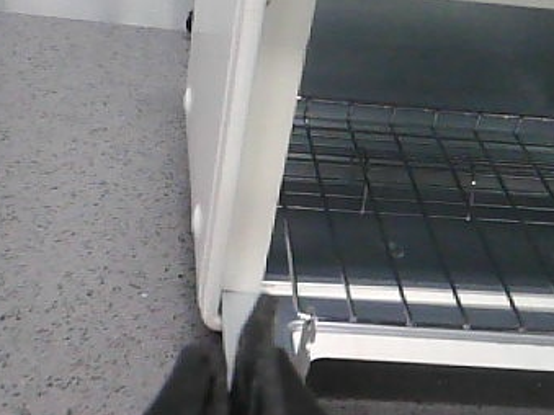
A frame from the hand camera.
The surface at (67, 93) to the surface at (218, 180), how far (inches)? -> 11.0 inches.
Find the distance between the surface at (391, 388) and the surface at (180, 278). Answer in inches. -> 4.9 inches.
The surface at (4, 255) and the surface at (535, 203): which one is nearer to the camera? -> The surface at (4, 255).
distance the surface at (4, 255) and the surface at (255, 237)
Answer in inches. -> 6.1 inches.
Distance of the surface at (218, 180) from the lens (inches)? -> 13.2 inches.
